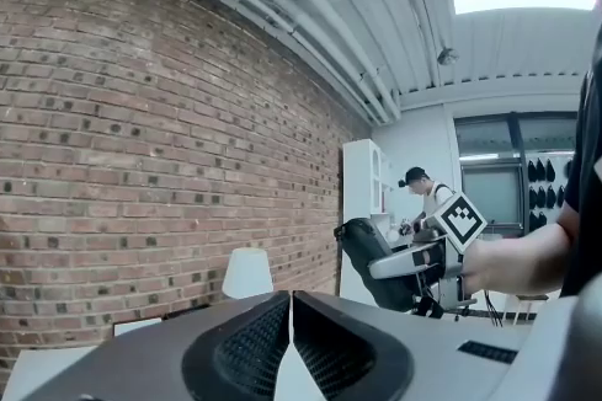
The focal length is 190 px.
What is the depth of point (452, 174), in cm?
187.1
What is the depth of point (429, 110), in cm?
211.0
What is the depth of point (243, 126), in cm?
96.6
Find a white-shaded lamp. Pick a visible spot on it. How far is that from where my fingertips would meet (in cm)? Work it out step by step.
Where the fingertips would meet: pixel (300, 282), depth ~ 11.0 cm
White-shaded lamp: pixel (248, 276), depth ~ 69.5 cm
Forward = object depth - fingertip depth = 69.5 - 11.0 = 58.5 cm
Right of the fingertips ~ -16.4 cm
Down from the fingertips ~ 26.1 cm
Distance = sqrt(forward**2 + right**2 + down**2) = sqrt(58.5**2 + (-16.4)**2 + 26.1**2) = 66.1 cm
